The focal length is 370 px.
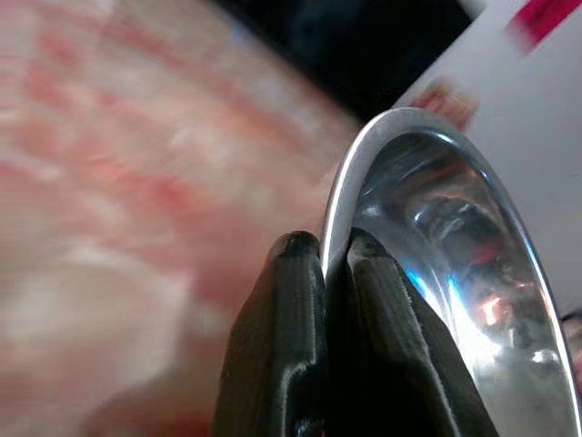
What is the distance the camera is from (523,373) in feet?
0.59

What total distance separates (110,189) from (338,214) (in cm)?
14.2

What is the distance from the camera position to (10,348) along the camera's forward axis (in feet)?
0.36

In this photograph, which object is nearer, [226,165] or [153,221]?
[153,221]

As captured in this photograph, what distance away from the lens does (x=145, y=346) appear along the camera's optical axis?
13.9 centimetres

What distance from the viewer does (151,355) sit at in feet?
0.45

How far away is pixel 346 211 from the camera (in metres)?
0.09

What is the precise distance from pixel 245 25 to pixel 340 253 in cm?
67.3

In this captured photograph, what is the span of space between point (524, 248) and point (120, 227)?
0.648 ft

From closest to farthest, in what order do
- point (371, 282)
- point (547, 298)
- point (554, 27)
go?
point (371, 282), point (547, 298), point (554, 27)

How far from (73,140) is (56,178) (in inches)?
1.30

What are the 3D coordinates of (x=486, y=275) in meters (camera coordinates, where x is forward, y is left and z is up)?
(0.190, -0.099, -0.028)

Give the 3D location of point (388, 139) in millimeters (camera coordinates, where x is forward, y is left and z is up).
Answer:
(117, -30, 26)

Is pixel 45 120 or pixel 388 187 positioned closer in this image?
pixel 388 187

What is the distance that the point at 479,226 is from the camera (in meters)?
0.18

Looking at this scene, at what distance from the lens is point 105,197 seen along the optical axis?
0.18 m

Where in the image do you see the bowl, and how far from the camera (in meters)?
(436, 236), 0.183 meters

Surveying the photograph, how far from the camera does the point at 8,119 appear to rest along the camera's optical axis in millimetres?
175
